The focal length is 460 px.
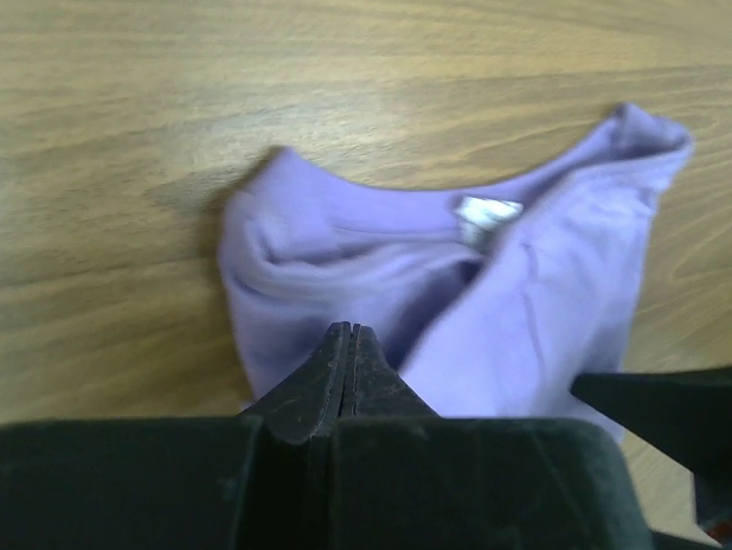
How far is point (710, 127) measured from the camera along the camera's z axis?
0.908 feet

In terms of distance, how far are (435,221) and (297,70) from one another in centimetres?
7.3

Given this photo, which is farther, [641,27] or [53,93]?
[641,27]

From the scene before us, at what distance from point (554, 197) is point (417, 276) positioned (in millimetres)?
79

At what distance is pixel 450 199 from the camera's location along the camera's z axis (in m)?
0.176

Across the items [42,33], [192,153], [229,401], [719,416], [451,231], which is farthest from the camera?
[719,416]

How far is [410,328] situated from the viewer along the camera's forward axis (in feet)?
0.585

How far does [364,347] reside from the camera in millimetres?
116

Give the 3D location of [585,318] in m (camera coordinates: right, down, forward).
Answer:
(0.118, 0.023, 0.246)

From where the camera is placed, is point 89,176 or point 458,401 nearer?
point 89,176

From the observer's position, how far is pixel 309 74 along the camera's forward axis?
0.135 m

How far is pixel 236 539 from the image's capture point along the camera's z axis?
32 millimetres

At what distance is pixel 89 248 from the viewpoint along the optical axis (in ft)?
0.380

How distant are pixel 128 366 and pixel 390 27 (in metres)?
0.128

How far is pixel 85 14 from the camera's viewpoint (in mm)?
104

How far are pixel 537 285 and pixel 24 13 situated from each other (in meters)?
0.201

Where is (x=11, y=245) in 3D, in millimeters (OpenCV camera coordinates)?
(-82, -7, 107)

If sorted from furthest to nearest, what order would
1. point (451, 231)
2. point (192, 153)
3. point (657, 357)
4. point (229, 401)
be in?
point (657, 357) > point (451, 231) > point (229, 401) > point (192, 153)

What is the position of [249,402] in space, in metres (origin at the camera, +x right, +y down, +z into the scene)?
(-0.038, 0.042, 0.152)

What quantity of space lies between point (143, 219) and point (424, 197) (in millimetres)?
93

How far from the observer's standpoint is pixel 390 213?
6.39 inches

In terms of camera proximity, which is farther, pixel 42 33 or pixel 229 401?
pixel 229 401

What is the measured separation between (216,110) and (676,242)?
0.294 m
